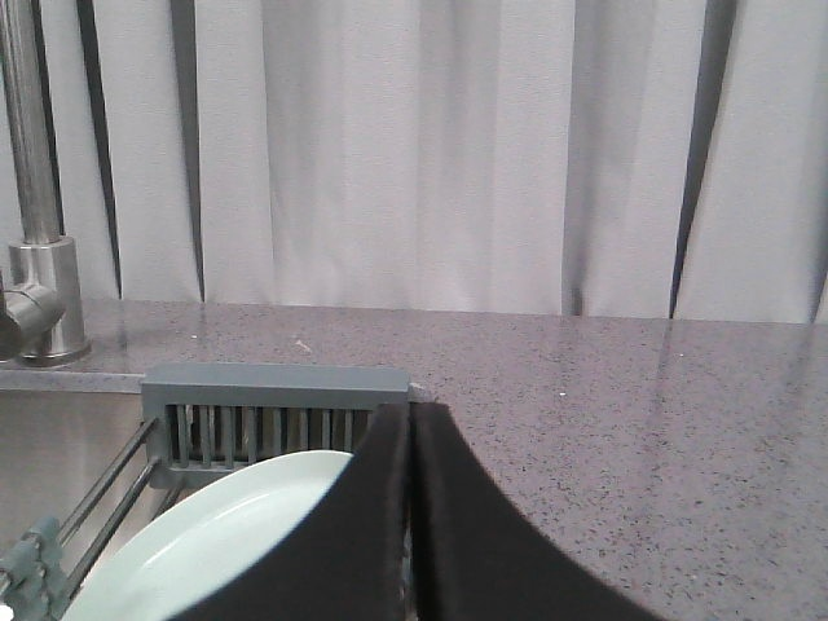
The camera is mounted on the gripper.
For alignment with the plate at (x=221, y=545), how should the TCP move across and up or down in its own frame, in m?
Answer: It's 0.111 m to the left and 0.203 m down.
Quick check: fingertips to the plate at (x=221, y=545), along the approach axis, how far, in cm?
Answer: 19.3 cm ahead.
